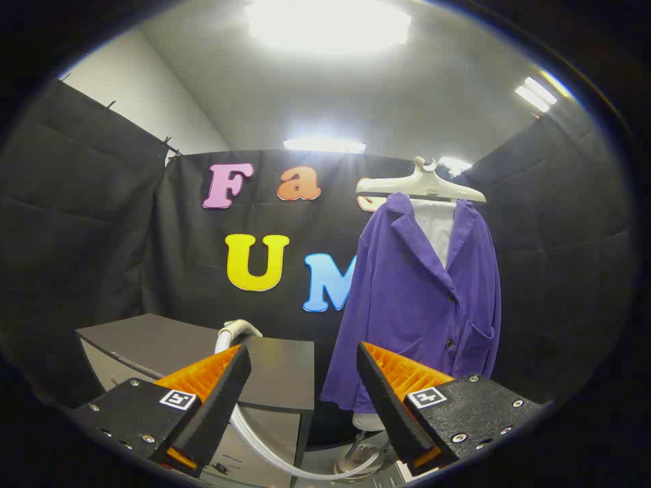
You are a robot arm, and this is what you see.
I need to know if the dark-topped cabinet seen at [160, 342] is closer than 0.57 metres to the camera. (yes/no)
yes
Determine the distance from the dark-topped cabinet seen at [160, 342] to the purple corduroy jacket seen at [421, 305]. Report lengths in m. Leave out the unit.
0.56
Next, the distance between pixel [215, 106] and pixel [392, 329]. Report lengths in m. Leave out the unit.
2.75
